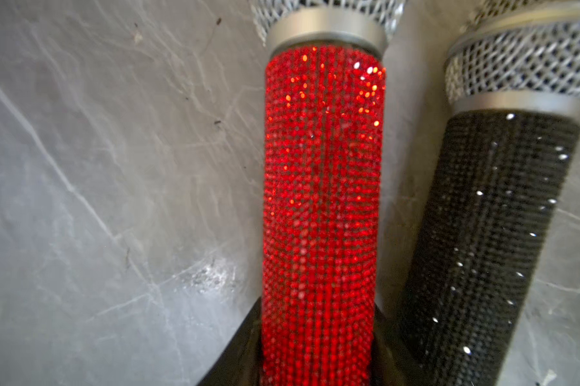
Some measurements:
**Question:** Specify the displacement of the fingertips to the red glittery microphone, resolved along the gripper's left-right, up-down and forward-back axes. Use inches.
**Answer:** right 0.1in, then up 3.8in, then forward 0.3in

